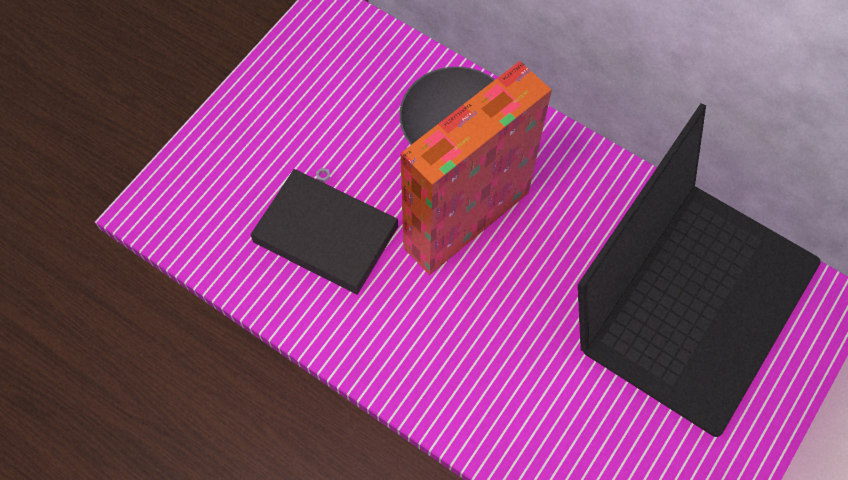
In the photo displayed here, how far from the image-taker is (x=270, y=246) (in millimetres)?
1424

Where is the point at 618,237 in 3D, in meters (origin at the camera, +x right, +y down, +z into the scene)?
(0.241, -0.003, 1.244)

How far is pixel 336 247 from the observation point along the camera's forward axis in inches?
55.69

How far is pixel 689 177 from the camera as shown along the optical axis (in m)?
1.42

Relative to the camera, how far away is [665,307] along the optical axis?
1399mm

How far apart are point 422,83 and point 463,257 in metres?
0.28

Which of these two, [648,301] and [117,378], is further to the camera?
[117,378]

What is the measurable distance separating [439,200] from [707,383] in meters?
0.45

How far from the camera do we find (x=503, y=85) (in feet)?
4.04

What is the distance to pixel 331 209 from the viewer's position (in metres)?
1.44

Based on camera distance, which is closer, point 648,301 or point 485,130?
point 485,130

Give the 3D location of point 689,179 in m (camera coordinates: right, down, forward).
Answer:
(0.377, -0.086, 1.428)

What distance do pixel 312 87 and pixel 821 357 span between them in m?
0.84

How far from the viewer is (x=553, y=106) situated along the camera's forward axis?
1803 mm

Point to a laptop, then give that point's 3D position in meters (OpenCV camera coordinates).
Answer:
[689, 292], at (0.372, 0.074, 1.408)

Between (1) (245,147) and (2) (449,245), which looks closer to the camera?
(2) (449,245)

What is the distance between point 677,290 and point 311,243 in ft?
1.70

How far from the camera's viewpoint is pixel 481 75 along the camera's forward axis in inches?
59.49
